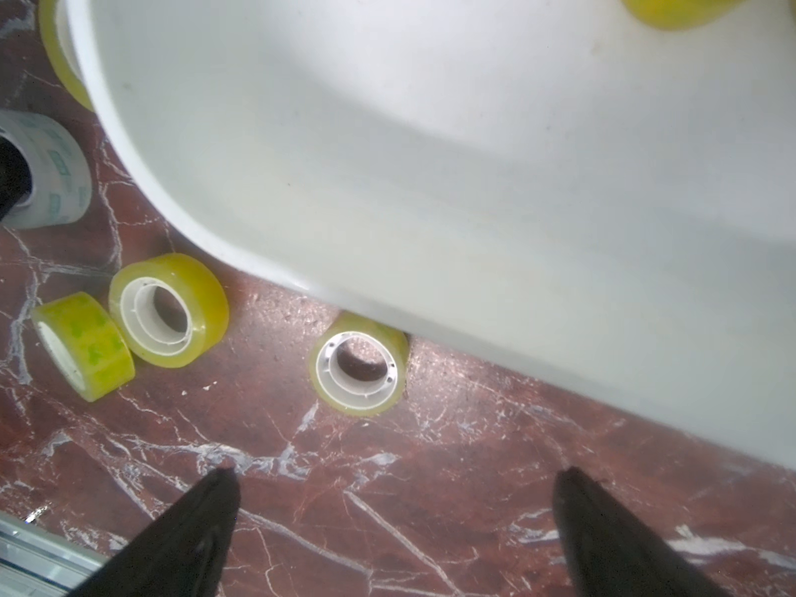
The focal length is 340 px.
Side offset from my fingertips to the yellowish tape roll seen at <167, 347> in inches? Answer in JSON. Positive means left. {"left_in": 4.3}
